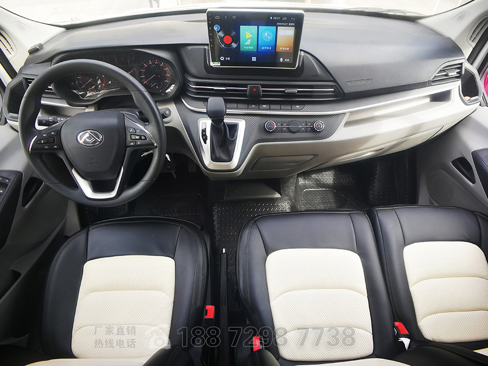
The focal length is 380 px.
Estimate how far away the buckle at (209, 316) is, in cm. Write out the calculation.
Opposite edges: (209, 304), (208, 327)
True size ≈ 6.8 cm
Apparent size = √((209 - 208)² + (327 - 304)²) = 23 px
Distance = focal length × true size / apparent size = 380 × 6.8 / 23 = 112.3 cm
